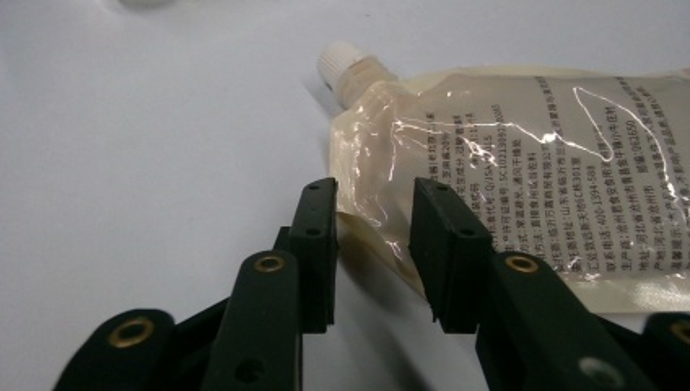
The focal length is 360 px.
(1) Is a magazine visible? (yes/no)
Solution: No
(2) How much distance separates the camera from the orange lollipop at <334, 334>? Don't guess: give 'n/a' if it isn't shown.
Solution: n/a
(3) Do you see a spouted pouch anywhere? (yes/no)
Solution: Yes
